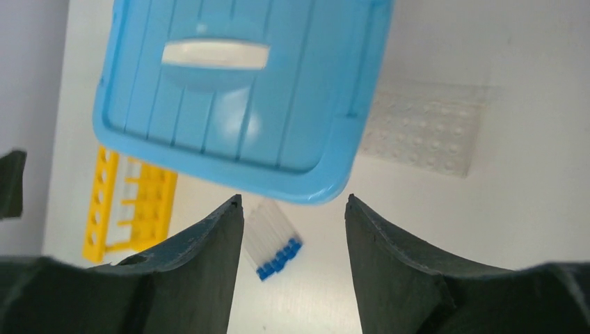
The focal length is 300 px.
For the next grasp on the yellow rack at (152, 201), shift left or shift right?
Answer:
left
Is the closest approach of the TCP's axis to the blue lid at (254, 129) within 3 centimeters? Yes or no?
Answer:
no
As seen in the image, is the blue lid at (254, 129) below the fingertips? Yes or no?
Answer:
No.
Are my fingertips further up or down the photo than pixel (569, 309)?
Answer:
In the photo, the fingertips appear further up.
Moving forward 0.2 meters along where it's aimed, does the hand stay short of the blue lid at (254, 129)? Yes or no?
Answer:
no
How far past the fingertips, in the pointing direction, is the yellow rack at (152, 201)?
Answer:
I'd say 7.3 inches.
